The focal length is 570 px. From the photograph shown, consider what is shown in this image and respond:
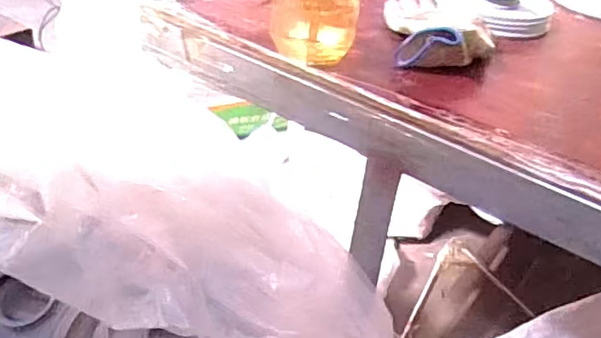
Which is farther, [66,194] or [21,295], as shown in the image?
[21,295]

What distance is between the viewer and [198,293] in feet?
1.75

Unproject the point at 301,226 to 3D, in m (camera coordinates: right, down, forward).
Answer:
(0.001, 0.055, 0.545)

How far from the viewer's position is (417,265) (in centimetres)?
131.5

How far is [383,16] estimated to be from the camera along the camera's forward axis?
24.26 inches

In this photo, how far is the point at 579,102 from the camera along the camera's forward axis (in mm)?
514

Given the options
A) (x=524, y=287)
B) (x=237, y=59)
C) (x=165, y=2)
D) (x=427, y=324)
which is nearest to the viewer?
(x=237, y=59)

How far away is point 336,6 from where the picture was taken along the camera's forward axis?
19.36 inches

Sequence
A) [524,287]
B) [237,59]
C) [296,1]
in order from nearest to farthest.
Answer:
[296,1] < [237,59] < [524,287]

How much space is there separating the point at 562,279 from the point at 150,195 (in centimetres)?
96.7

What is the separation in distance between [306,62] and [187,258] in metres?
0.21

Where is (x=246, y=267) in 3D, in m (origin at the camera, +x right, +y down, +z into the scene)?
(-0.051, 0.093, 0.542)

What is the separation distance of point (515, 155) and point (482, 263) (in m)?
0.80

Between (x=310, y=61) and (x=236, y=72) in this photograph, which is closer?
(x=310, y=61)

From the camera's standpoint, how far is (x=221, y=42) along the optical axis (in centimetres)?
55.8

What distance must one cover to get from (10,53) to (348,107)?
0.44m

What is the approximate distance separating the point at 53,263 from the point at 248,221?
0.603ft

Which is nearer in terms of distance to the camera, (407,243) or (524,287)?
(524,287)

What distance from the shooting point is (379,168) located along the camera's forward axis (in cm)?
50.4

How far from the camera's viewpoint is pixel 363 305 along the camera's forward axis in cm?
54.4

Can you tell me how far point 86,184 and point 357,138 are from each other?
0.842ft

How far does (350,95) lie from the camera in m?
0.49

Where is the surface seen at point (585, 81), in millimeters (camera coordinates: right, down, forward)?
(285, -88, 557)
